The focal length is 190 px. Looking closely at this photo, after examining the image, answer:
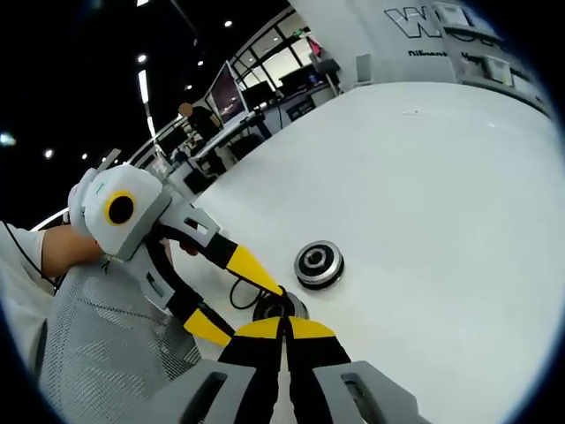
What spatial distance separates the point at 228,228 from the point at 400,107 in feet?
1.731

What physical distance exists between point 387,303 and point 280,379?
0.101 meters

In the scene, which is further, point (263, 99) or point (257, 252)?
point (263, 99)

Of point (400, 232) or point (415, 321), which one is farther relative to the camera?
point (400, 232)

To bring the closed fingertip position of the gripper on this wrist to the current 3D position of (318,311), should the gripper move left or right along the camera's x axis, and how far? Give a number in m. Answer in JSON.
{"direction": "right", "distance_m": 0.023}

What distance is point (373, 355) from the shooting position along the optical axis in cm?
9.4

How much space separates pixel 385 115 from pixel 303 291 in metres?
0.449

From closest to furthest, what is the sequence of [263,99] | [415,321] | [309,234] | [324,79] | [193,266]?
[415,321], [309,234], [193,266], [324,79], [263,99]

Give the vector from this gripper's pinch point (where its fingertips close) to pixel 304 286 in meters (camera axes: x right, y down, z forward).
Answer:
(0.013, -0.008, 0.031)

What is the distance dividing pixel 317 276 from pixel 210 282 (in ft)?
0.515

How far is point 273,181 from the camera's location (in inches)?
13.76

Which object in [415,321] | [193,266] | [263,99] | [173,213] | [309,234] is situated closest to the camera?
[415,321]

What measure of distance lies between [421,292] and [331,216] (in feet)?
0.425

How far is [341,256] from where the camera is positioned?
150mm

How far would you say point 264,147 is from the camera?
0.580 m

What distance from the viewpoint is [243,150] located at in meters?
2.478

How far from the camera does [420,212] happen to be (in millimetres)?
151

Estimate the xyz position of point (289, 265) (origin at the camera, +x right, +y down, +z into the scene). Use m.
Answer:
(0.004, 0.042, 0.189)

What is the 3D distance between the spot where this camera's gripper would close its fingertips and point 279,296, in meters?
0.018

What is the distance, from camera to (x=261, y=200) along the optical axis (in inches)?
12.50

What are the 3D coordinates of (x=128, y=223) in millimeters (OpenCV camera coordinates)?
(-120, -1, 107)

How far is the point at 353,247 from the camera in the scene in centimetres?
16.6

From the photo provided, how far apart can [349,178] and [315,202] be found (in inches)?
2.36

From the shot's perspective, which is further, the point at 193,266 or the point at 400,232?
the point at 193,266

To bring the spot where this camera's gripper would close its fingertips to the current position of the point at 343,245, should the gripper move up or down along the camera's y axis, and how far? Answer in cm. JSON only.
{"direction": "up", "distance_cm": 4.2}

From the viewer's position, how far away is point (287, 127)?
2.151ft

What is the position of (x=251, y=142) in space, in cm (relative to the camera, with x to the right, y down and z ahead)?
(-46.7, -113.7, 238.0)
